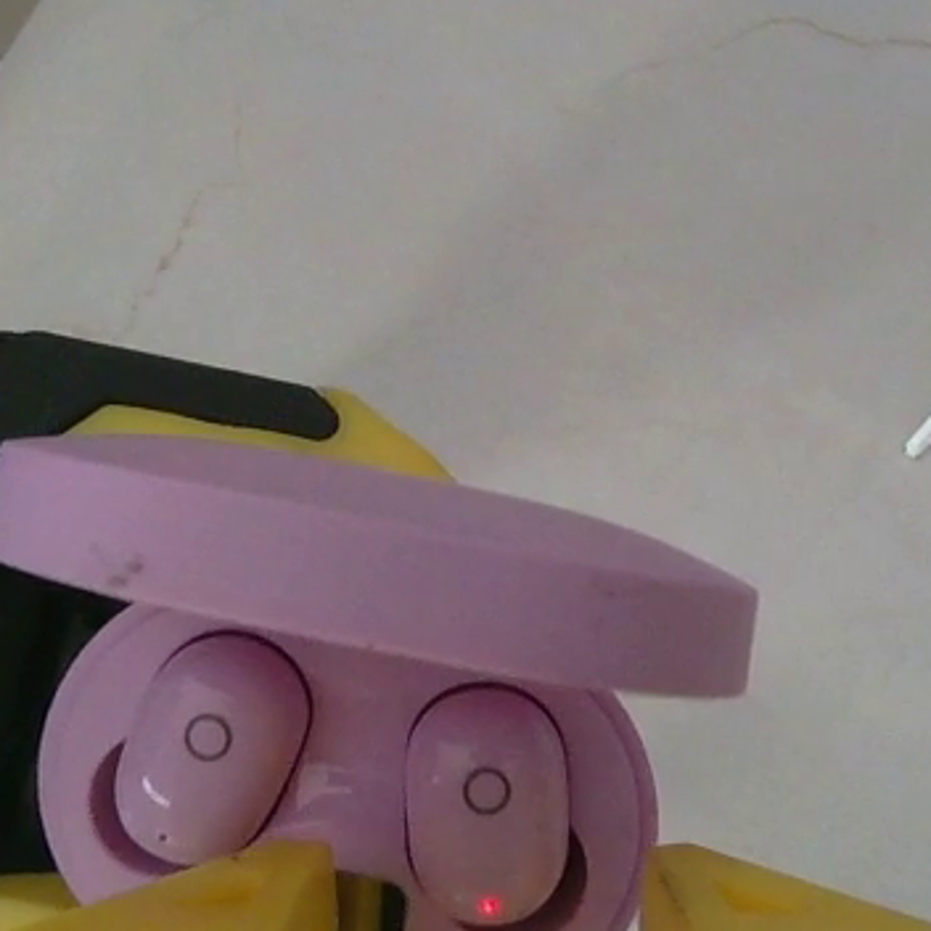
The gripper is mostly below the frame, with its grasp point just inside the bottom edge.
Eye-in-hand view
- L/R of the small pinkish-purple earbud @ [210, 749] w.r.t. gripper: left
